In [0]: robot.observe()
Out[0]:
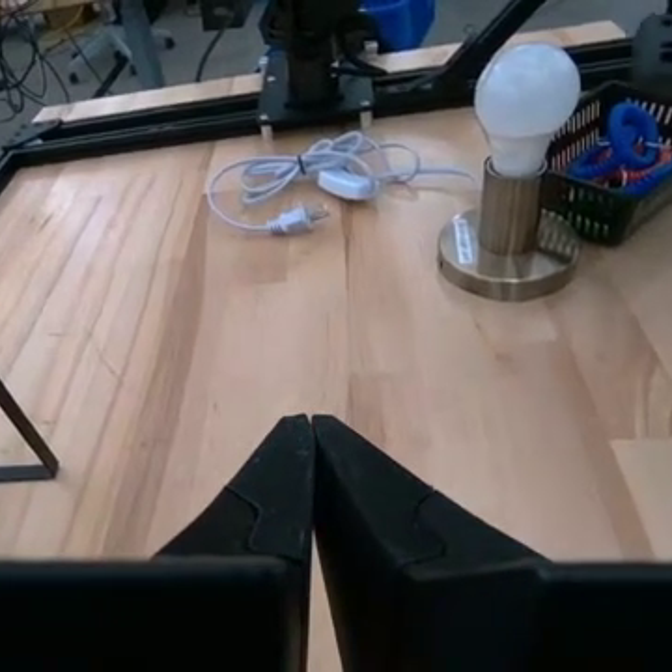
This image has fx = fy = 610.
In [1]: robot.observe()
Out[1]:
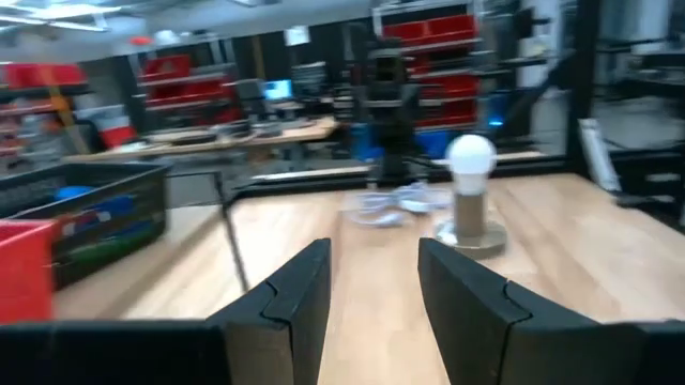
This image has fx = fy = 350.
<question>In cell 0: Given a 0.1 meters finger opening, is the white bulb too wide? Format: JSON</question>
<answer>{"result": false}</answer>
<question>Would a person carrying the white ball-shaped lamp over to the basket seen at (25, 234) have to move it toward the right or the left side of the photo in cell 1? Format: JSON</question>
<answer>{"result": "left"}</answer>
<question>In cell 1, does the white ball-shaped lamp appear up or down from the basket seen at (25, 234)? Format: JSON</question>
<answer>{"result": "up"}</answer>
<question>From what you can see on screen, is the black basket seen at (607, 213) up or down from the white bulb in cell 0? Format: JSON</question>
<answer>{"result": "down"}</answer>
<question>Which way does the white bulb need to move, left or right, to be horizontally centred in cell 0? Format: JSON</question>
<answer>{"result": "left"}</answer>
